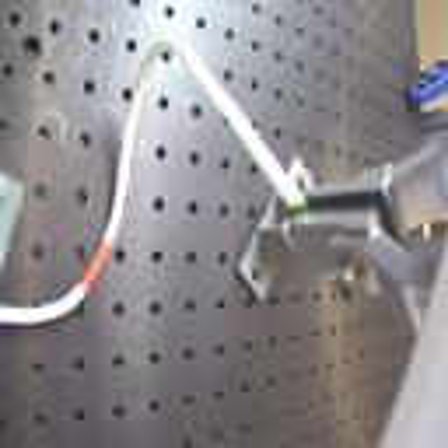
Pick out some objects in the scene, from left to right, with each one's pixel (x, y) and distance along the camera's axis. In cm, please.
- gray metal block: [12, 194]; 17.1 cm
- blue plastic clamp: [435, 82]; 40.0 cm

